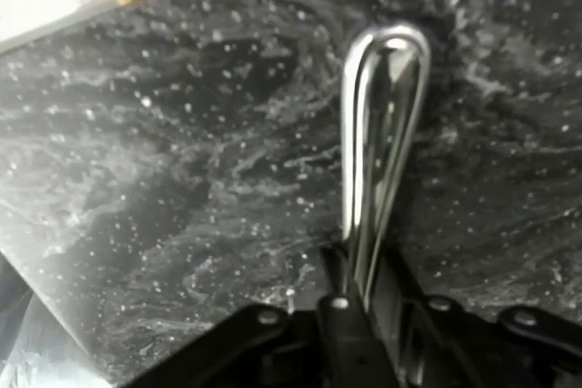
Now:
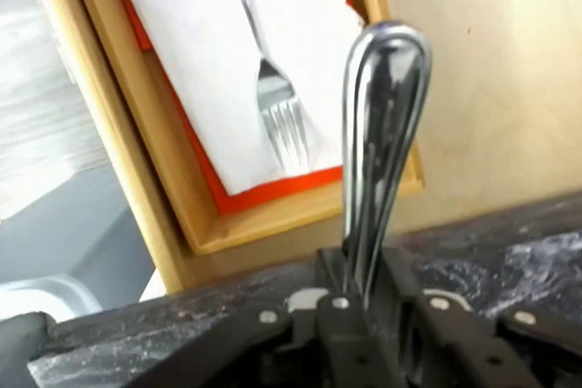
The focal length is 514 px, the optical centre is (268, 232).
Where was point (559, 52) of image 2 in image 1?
out of view
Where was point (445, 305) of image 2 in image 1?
on the gripper
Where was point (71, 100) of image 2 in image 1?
out of view
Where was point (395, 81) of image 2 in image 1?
moved
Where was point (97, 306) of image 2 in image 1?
hidden
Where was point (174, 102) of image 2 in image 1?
out of view
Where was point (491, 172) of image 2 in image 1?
out of view
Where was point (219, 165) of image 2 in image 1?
out of view
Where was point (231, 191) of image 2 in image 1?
out of view
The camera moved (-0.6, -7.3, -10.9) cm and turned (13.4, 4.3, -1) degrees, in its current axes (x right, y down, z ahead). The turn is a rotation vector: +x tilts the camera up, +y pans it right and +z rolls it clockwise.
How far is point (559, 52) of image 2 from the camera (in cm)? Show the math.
Match in image 1: out of view, so can't triangulate
Depth by eye ~ 33.9 cm
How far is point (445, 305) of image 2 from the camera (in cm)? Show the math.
Match in image 1: it moves with the camera, so can't triangulate
Depth by eye ~ 12.8 cm
